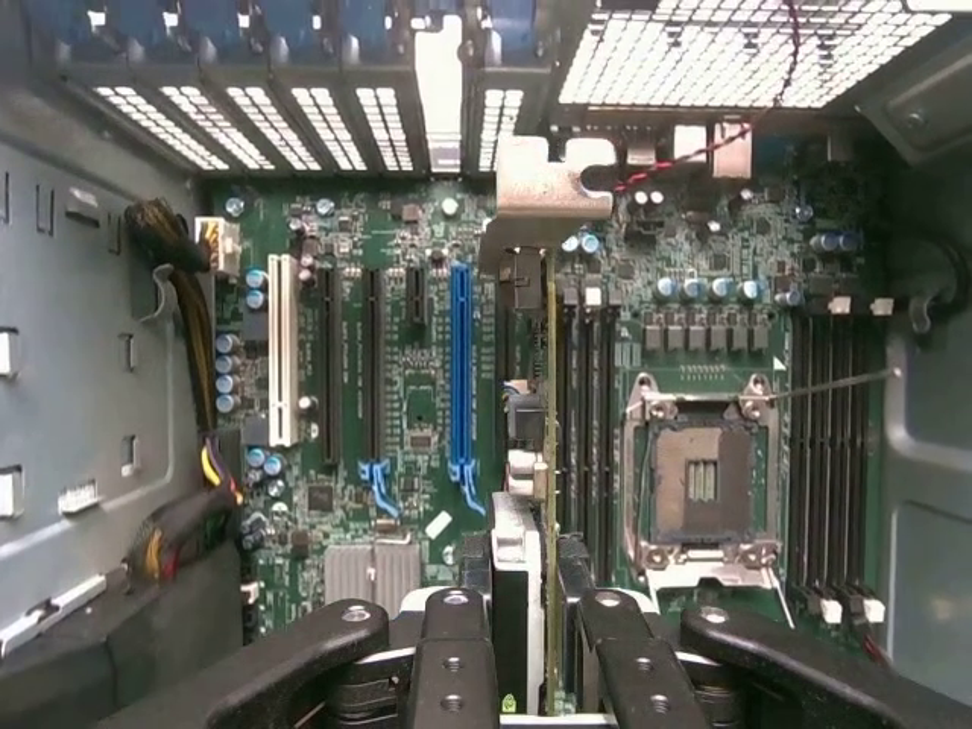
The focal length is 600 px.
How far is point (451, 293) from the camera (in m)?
0.275
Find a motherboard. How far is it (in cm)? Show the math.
Location: (380, 383)
Edges: (217, 402), (878, 387)
Apparent span = √((878 − 217)² + (402 − 387)²) = 661 px
Real span ≈ 31.5 cm
Depth = focal length × real span / apparent span = 600 × 31.5 / 661 = 28.6 cm
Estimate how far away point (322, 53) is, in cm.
17.1
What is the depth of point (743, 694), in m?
0.094
